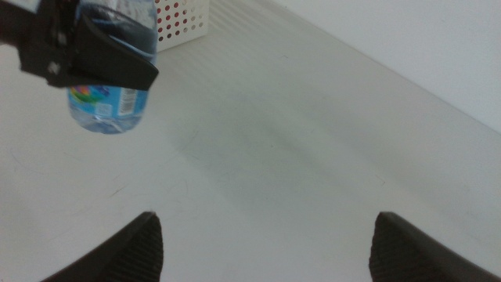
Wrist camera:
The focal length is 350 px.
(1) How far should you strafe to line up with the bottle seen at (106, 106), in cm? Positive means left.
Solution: 11.8
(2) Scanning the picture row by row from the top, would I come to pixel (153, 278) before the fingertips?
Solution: no
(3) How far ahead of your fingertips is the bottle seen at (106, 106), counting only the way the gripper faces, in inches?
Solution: 6.5
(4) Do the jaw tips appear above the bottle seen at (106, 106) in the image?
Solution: no
